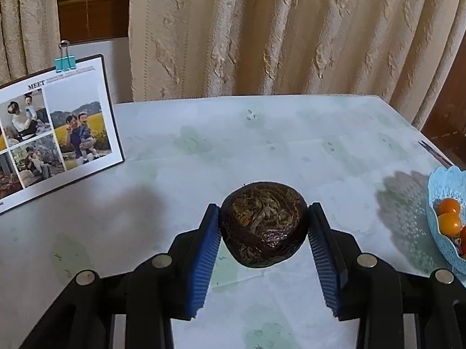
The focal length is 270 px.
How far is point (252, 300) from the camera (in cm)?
21.7
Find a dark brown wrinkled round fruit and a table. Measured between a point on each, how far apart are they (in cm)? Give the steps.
Dark brown wrinkled round fruit: at (264, 223), depth: about 10.2 cm
Table: at (310, 134), depth: about 44.9 cm
Difference across the image: about 9.2 cm
Depth difference = 44.9 - 10.2 = 34.7 cm
Distance = sqrt(difference across the image^2 + depth difference^2) = sqrt(9.2^2 + 34.7^2) = 35.9 cm
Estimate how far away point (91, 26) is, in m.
0.500
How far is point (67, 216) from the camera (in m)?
0.236
